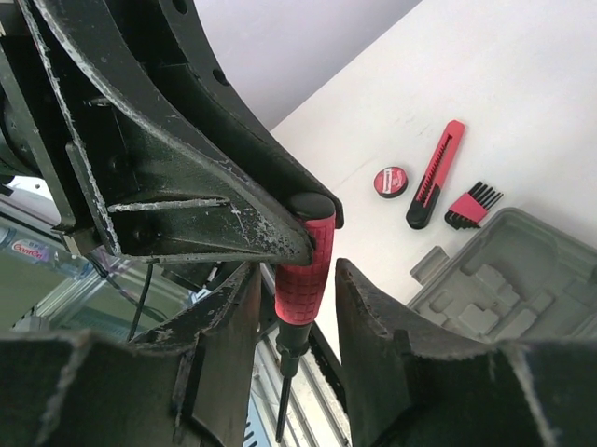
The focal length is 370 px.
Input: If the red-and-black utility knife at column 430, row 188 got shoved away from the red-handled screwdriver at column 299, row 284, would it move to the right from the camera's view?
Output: yes
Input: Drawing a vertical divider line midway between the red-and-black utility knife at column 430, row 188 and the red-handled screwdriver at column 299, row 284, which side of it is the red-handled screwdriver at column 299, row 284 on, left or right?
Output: left
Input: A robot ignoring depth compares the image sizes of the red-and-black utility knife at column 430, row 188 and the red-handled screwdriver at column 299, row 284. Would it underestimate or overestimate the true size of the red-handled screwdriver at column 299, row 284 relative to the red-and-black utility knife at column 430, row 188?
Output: overestimate
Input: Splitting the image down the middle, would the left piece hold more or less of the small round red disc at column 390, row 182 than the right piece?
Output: less
